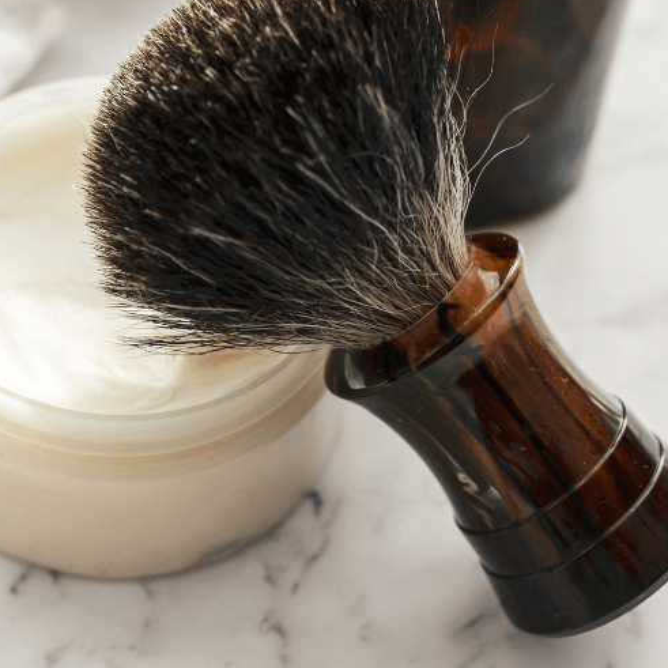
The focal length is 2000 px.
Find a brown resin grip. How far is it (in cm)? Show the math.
Pixel: (532, 453)
Opposite edges: (423, 316), (646, 596)
Size in pixels = √((646 - 423)² + (596 - 316)²) = 358 px
True size ≈ 5.0 cm
Distance from the camera = focal length × true size / size in pixels = 2000 × 5.0 / 358 = 27.9 cm
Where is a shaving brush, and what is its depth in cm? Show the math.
Pixel: (373, 268)
Opposite edges: (168, 18), (642, 596)
Size in pixels = √((642 - 168)² + (596 - 18)²) = 748 px
True size ≈ 10.0 cm
Distance from the camera = focal length × true size / size in pixels = 2000 × 10.0 / 748 = 26.7 cm
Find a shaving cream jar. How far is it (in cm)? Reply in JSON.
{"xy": [71, 377], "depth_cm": 29.4}
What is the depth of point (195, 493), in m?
0.29
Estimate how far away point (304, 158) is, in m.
0.26
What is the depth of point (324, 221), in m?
0.26
